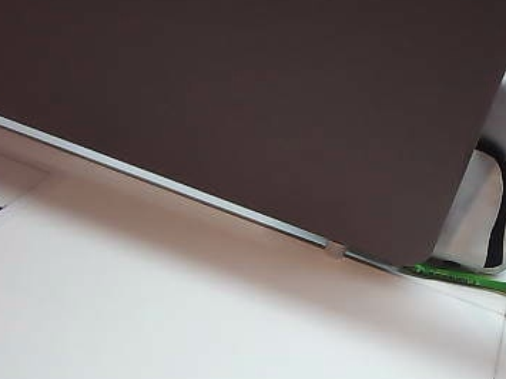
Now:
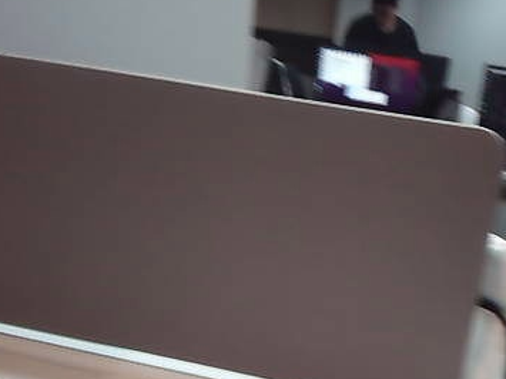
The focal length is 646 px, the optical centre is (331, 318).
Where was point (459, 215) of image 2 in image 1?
[463, 46]
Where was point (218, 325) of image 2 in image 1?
[178, 136]
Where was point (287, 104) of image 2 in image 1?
out of view
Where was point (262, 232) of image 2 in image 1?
[227, 33]
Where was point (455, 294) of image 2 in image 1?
[444, 141]
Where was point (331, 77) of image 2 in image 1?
out of view
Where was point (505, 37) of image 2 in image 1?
out of view
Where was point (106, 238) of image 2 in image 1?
[47, 15]
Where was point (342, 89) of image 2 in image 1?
out of view
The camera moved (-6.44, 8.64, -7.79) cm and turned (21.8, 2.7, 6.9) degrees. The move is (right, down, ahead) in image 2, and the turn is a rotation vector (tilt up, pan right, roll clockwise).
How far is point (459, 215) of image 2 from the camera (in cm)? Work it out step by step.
Same point in image 1: (463, 46)
Lens distortion: small
With the camera's turn undone = (463, 46) rotated by (-21.8, -2.7, -6.9) degrees = (405, 296)
Disparity in y = 296 − 215 = 81 px
Pixels from centre = 296 − 318 = -22 px
Depth = (focal length × move down − pixels from centre × move ahead) ÷ disparity = (646 × 8.64 − (-22) × (-7.79)) ÷ 81 = (5581.44 − 171.38) ÷ 81 = 5410.06 ÷ 81 = 66.8 cm
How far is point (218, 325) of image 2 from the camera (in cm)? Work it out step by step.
Same point in image 1: (178, 136)
Lens distortion: small
With the camera's turn undone = (178, 136) rotated by (-21.8, -2.7, -6.9) degrees = (144, 407)
Disparity in y = 407 − 325 = 82 px
Pixels from centre = 407 − 318 = 89 px
Depth = (focal length × move down − pixels from centre × move ahead) ÷ disparity = (646 × 8.64 − 89 × (-7.79)) ÷ 82 = (5581.44 − (-693.31)) ÷ 82 = 6274.75 ÷ 82 = 76.5 cm
